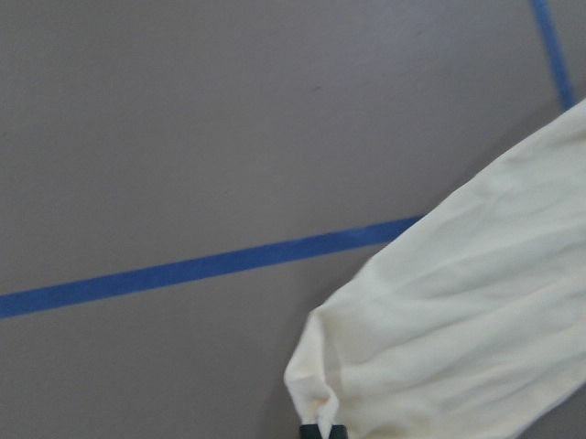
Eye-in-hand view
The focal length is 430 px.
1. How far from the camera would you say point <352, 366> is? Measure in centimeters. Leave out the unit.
21
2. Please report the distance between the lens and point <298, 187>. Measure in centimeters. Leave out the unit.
24
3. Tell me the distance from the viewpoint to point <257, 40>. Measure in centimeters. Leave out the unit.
26
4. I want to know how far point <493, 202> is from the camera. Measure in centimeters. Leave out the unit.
24
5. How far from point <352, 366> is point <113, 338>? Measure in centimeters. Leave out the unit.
12
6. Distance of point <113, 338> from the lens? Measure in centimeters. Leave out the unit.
21
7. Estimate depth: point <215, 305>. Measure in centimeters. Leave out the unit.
22
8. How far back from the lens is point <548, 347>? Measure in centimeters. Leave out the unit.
23
